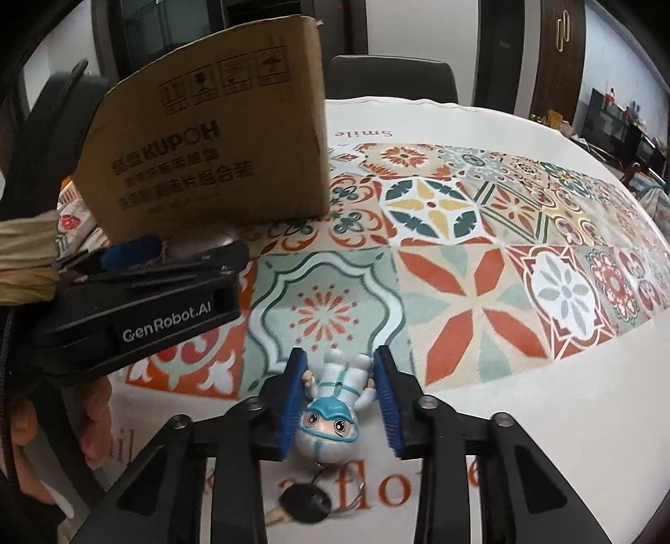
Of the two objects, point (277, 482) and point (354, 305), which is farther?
point (354, 305)

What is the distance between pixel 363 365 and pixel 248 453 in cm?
6.4

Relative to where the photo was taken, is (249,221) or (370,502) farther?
(249,221)

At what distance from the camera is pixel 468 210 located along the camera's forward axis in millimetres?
195

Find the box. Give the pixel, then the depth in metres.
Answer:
(217, 155), 0.138 metres

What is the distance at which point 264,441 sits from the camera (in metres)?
0.064

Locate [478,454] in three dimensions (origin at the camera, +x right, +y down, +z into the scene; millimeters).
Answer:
(45, 54, 62)

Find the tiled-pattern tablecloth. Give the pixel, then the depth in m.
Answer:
[481,293], 0.146 m

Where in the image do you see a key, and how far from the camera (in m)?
(303, 504), 0.081 m

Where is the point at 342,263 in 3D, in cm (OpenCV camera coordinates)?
(0.2, -1.6, 16.7)

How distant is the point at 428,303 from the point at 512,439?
9.8cm

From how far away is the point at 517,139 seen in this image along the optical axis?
0.324 m

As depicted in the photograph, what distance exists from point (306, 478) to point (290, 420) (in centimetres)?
4.6

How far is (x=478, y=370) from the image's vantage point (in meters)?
0.117

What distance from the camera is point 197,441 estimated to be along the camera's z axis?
0.196 feet

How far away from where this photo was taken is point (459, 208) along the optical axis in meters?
0.197

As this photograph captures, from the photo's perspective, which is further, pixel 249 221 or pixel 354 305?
pixel 249 221

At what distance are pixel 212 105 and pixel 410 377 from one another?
0.575 feet

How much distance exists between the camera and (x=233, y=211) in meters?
0.180

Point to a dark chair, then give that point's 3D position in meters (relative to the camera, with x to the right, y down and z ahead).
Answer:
(389,77), at (0.140, -0.584, 0.529)

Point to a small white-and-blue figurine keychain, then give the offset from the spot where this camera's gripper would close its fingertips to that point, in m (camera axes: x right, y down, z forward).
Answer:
(335, 408), offset (-0.003, 0.010, -0.037)

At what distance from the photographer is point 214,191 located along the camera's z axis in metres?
0.162
